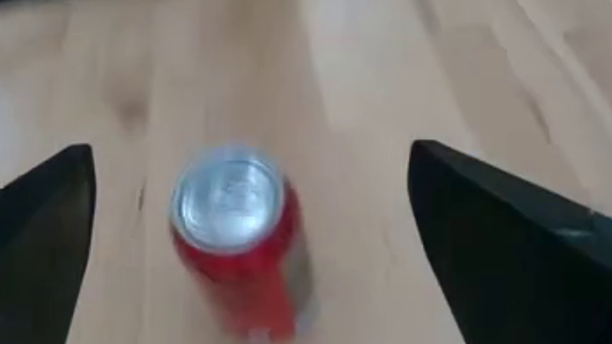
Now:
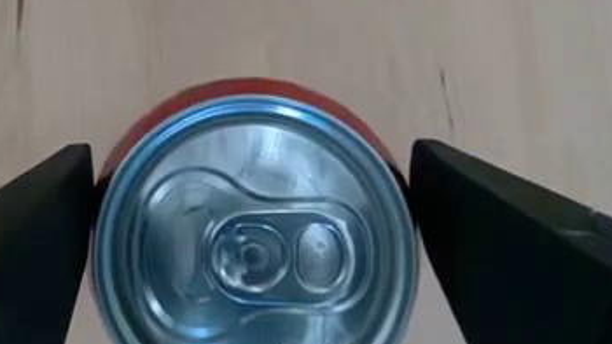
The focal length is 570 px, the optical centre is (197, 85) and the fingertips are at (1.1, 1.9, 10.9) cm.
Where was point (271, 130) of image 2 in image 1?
[242, 165]
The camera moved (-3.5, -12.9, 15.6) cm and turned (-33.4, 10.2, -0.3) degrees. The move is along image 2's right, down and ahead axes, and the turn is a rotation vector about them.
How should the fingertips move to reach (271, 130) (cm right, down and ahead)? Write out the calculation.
Match in image 1: (242, 165)
Lens distortion: small
With the camera's turn undone = (242, 165) rotated by (33.4, -10.2, 0.3) degrees = (137, -187)
Disparity in y = -187 - 130 = -317 px
Pixels from centre = -187 - 85 = -272 px
Depth = (focal length * move down - pixels from centre * move ahead) / disparity = (570 * (-12.9) - (-272) * 15.6) / (-317) = (-7353 - (-4243.2)) / (-317) = -3109.8 / (-317) = 9.8 cm
Right of the camera = (x - centre x) * depth / focal length = (271 - 197) * 9.8 / 570 = 1.3 cm
Down from the camera = (y - centre y) * depth / focal length = (130 - 85) * 9.8 / 570 = 0.8 cm
From the fingertips = (right, down, depth) - fingertips = (1.3, 0.8, 9.8) - (1.1, 1.9, 10.9) = (0.2, -1.1, -1.1) cm
Is that point where the fingertips would close? maybe
